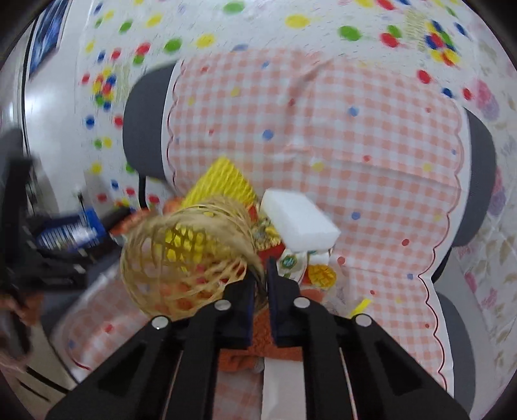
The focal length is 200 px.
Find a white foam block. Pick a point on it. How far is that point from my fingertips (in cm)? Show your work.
Where the fingertips would meet: at (259, 272), depth ≈ 12.9 cm
White foam block: at (304, 228), depth ≈ 22.0 cm
Forward = object depth - fingertip depth = 22.0 - 12.9 = 9.1 cm
Right of the fingertips ≈ 5.1 cm
Down from the fingertips ≈ -2.5 cm
Straight-line distance = √(forward² + right² + down²) = √(9.1² + 5.1² + (-2.5)²) = 10.7 cm
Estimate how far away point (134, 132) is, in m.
0.361
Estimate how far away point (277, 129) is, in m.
0.263
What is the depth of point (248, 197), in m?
0.301
